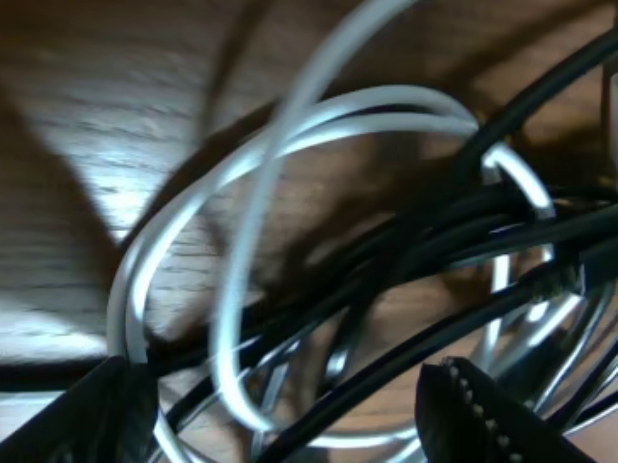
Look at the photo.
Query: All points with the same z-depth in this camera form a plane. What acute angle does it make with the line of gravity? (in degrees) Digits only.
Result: 46
